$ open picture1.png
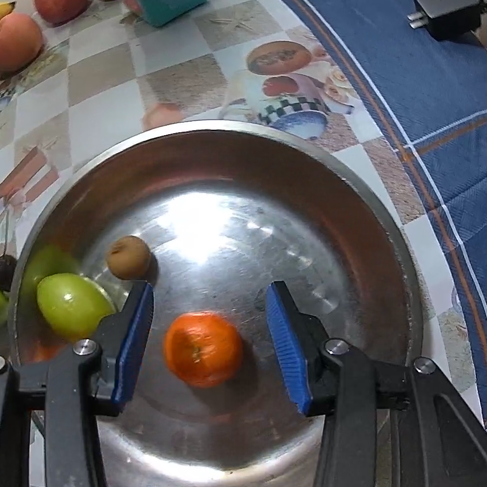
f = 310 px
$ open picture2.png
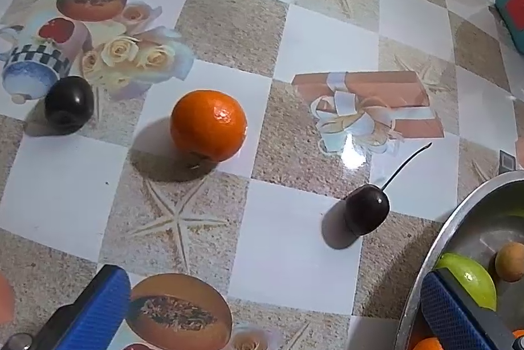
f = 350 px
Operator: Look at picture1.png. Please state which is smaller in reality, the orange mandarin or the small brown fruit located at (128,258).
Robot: the small brown fruit
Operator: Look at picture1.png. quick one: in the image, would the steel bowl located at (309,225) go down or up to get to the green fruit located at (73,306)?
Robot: down
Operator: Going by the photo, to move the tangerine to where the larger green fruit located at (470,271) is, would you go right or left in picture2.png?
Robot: right
